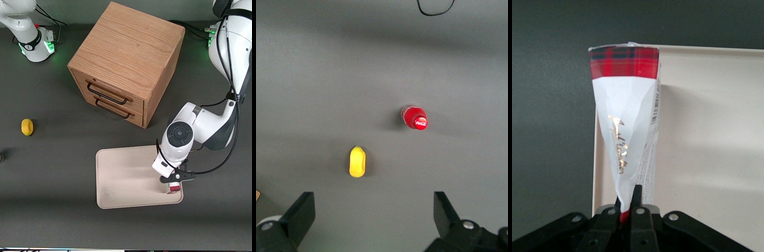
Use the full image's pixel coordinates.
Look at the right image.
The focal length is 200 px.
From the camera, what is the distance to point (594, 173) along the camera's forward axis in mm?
253

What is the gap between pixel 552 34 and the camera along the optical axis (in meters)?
0.256

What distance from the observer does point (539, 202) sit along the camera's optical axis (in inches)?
10.61

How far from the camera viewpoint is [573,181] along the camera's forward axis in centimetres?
26.5

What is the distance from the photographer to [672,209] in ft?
0.838

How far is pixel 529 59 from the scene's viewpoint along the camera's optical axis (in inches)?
10.25

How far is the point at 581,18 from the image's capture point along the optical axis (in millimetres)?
253

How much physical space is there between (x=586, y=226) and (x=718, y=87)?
209 millimetres

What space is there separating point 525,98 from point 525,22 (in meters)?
0.093

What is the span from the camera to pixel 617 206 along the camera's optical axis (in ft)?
0.407

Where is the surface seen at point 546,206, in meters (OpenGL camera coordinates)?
(-0.121, -0.106, -0.269)

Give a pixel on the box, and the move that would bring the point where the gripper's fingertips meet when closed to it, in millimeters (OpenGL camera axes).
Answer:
(626, 126), offset (0, 54, 43)

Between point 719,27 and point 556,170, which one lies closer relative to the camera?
point 719,27

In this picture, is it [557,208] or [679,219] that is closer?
[679,219]

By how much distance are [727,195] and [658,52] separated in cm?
20.8

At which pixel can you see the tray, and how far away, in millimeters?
(726, 136), 246 millimeters

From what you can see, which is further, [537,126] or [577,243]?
[537,126]

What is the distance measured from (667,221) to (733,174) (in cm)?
17.6

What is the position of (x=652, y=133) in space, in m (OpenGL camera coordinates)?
(0.010, -0.005, -0.141)
